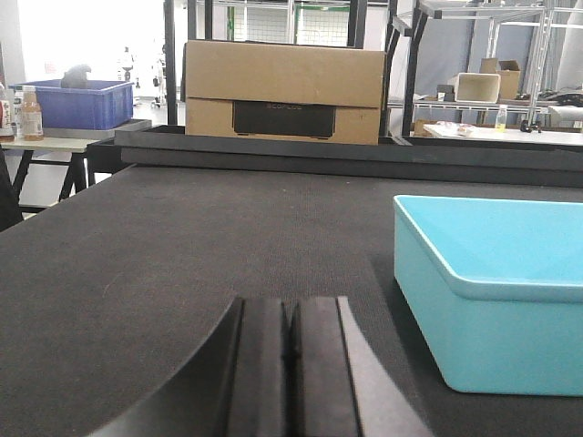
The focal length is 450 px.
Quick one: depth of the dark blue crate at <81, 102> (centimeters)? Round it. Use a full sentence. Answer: The distance from the camera to the dark blue crate at <81, 102> comes out to 178 cm.
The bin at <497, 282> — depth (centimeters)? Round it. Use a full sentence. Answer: The z-distance from the camera to the bin at <497, 282> is 32 cm.
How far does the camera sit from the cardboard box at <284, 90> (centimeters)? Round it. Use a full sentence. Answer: The cardboard box at <284, 90> has a depth from the camera of 107 cm.
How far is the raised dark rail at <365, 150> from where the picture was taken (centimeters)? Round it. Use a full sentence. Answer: The distance from the camera to the raised dark rail at <365, 150> comes out to 106 cm.
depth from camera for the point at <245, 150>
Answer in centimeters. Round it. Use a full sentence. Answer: The point at <245, 150> is at a depth of 108 cm.
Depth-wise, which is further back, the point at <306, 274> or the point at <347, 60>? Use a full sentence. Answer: Between the point at <306, 274> and the point at <347, 60>, the more distant from the lens is the point at <347, 60>.
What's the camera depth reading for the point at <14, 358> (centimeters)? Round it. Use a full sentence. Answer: Measured from the camera, the point at <14, 358> is 37 cm away.
